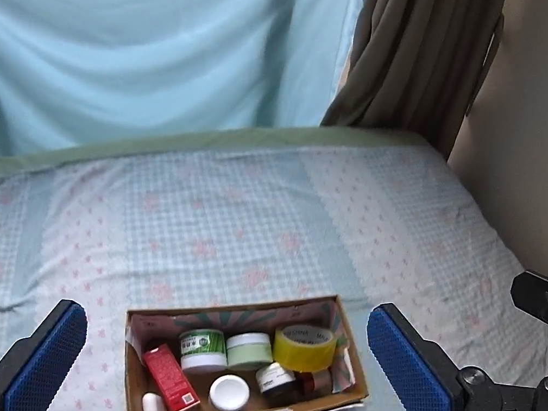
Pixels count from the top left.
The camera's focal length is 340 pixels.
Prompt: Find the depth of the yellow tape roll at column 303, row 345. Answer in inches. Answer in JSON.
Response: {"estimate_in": 17.0}

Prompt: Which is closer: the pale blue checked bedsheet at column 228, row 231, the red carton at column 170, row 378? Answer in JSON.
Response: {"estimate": "red carton"}

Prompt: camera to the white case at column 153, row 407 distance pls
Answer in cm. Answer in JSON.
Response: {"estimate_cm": 39.1}

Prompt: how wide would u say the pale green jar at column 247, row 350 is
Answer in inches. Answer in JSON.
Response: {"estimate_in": 2.5}

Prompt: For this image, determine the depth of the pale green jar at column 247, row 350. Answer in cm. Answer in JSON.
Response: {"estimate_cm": 44.9}

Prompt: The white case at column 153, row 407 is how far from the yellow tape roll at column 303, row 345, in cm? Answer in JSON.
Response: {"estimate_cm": 22.4}

